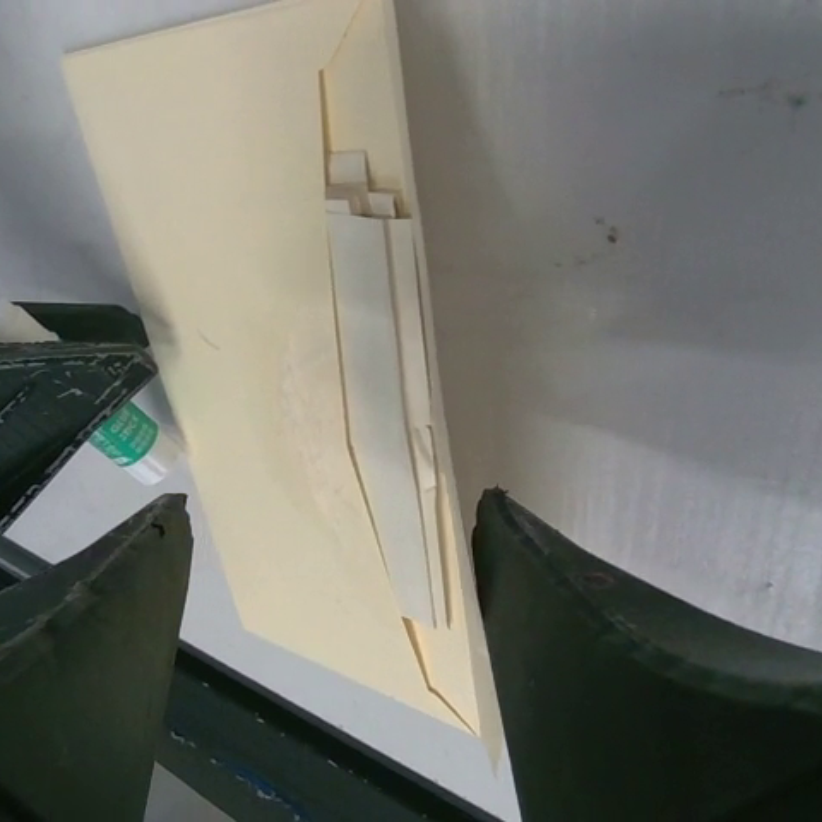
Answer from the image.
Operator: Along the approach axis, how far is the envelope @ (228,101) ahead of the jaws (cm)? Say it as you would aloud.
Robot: Nine centimetres.
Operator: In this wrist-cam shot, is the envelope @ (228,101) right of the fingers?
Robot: No.
